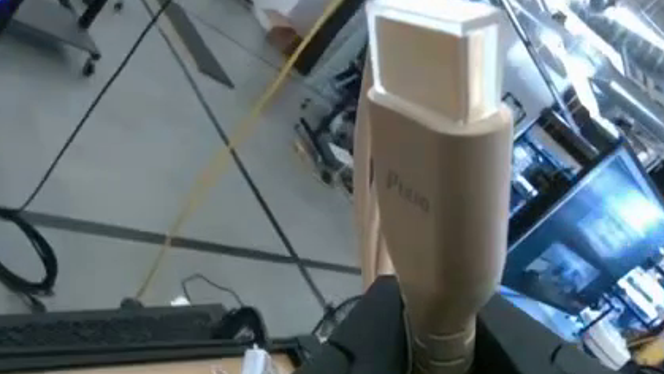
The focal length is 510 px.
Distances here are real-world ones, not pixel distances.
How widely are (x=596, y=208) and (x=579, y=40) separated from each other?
12.216 feet

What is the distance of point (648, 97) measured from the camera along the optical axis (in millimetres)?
4010

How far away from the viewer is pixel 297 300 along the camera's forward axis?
107.94 inches

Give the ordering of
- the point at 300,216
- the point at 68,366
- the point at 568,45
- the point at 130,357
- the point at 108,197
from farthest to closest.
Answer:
the point at 568,45 → the point at 300,216 → the point at 108,197 → the point at 130,357 → the point at 68,366

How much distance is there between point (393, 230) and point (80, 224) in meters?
2.207

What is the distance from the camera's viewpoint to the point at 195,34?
4503 mm

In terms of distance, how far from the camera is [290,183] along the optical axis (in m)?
3.839

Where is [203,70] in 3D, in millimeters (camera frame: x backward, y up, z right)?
(-4137, 905, -988)

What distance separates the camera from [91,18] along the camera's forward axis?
9.976 feet

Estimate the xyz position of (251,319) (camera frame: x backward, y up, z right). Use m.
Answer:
(-0.816, -0.209, -0.125)

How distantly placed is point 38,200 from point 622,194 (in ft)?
6.403

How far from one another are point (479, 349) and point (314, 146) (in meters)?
4.327

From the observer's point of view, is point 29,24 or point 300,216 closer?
point 29,24

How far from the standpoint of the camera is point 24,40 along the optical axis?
2787 millimetres

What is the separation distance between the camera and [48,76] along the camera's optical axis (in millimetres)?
2675

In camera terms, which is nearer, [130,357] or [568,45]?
[130,357]

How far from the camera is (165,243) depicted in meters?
2.345

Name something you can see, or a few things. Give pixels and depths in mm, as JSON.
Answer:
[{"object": "plug", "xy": [430, 121], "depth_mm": 64}]
